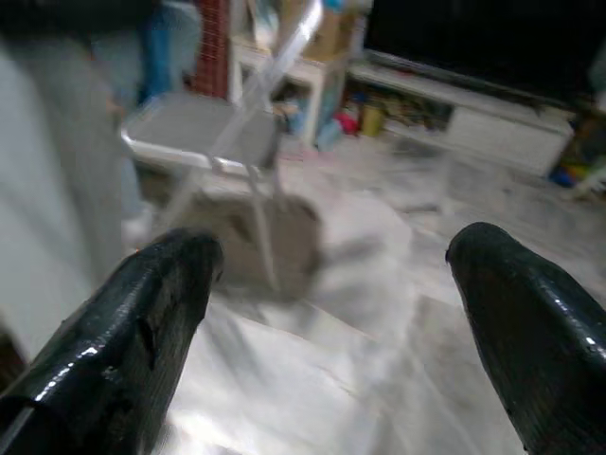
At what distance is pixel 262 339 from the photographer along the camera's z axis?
976 mm

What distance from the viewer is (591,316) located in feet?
0.200

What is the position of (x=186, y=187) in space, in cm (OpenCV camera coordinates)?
(-27.3, -8.5, 89.6)

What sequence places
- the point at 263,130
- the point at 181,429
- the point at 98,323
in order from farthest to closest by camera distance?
the point at 263,130 → the point at 181,429 → the point at 98,323

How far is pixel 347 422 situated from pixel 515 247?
88.9cm

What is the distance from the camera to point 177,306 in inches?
2.97

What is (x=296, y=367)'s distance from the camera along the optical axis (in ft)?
3.058

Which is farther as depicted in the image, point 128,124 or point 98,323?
point 128,124

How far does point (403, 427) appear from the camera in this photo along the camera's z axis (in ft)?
2.825

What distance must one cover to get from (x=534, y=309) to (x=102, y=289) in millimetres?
77

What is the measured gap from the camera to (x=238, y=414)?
0.832 m

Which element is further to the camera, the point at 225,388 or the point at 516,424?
the point at 225,388

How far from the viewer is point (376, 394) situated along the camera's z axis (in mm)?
910

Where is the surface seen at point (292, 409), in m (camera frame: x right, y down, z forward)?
(-0.025, 0.414, 0.857)

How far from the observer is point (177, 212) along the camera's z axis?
0.947 m

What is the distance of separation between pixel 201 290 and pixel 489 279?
0.214 ft

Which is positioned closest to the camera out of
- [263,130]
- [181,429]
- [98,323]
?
[98,323]

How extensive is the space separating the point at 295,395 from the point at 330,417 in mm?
91

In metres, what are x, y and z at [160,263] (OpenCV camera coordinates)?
(-0.027, 0.007, 0.072)

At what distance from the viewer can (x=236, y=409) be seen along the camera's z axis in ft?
2.756

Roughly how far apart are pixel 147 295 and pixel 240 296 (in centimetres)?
103.7

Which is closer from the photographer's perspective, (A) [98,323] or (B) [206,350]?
(A) [98,323]
